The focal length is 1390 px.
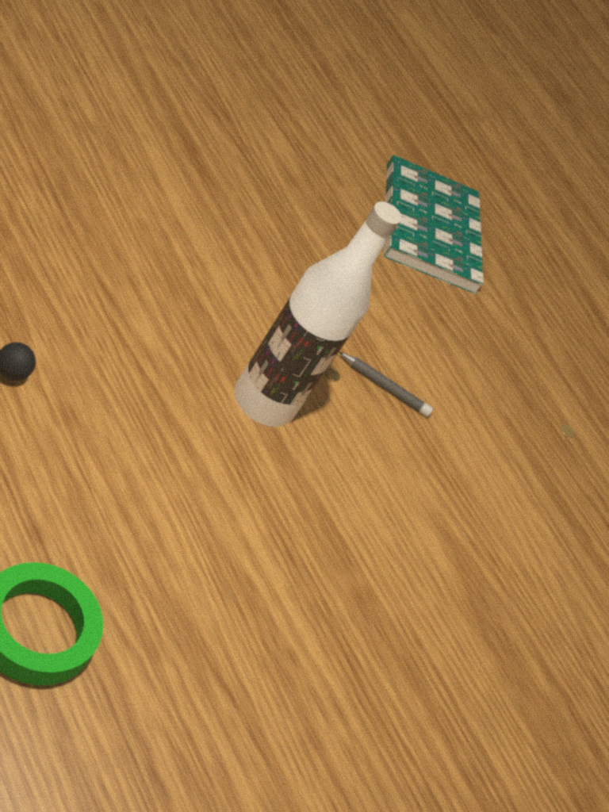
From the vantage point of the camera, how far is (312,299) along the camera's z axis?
142.0cm

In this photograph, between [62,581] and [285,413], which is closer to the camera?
[62,581]

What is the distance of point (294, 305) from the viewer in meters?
1.444

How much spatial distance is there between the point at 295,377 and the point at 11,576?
15.49 inches

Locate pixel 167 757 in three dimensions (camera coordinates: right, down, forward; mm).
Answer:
(-121, 312, 1231)

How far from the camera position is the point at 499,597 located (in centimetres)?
153.4

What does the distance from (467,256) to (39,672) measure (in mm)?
928

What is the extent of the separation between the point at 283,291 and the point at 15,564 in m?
0.579

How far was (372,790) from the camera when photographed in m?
1.303

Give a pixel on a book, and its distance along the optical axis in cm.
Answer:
(434, 224), 190.1 cm

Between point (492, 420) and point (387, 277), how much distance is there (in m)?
0.243

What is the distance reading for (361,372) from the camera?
65.46 inches

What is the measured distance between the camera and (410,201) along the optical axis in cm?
191.0

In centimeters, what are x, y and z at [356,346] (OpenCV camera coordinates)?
(6.4, -7.3, 169.8)

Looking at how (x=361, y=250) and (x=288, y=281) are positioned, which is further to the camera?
(x=288, y=281)

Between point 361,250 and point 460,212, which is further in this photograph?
point 460,212

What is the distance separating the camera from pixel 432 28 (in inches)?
90.24

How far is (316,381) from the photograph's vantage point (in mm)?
1509
